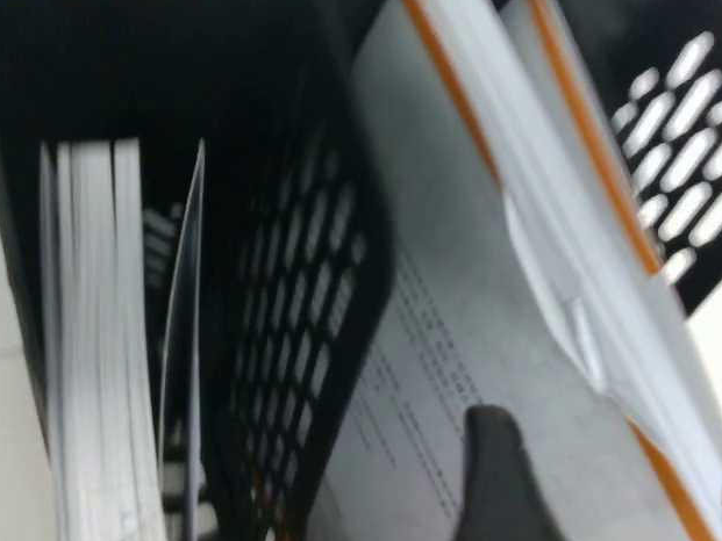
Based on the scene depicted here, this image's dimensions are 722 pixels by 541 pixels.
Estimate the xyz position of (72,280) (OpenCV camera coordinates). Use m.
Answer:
(-0.064, 0.002, 0.158)

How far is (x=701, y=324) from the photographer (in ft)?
2.40

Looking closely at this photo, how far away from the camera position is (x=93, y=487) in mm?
148

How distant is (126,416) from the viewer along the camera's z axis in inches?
6.11

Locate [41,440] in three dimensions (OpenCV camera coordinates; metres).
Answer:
(-0.179, 0.096, 0.397)

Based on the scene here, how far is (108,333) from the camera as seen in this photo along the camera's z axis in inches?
6.24

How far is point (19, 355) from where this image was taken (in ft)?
1.34

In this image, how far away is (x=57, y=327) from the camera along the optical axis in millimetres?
155

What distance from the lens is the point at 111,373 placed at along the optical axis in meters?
0.16

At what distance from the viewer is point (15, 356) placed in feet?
1.33

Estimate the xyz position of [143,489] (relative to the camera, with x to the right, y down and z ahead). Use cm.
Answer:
(-4.7, 4.7, 15.2)

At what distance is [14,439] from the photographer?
38.7 cm
